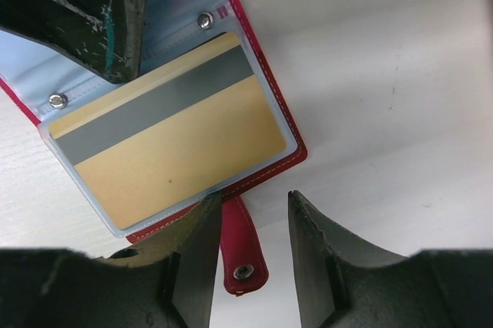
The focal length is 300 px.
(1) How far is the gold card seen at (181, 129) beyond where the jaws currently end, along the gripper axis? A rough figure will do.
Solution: 0.01 m
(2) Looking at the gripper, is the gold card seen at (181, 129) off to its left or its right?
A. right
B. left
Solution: B
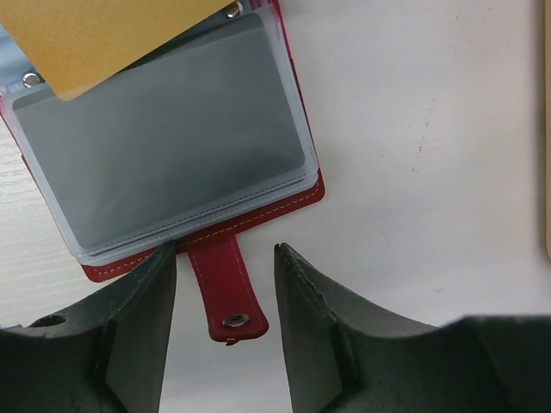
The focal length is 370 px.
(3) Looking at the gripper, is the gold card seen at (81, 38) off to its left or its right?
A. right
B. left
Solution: B
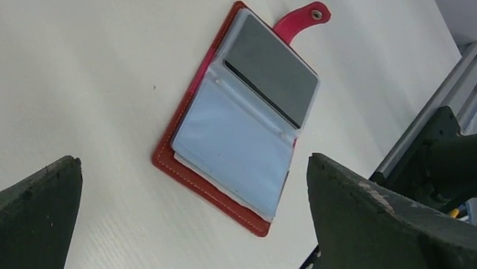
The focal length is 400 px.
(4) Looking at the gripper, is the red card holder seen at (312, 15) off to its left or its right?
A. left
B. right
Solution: B
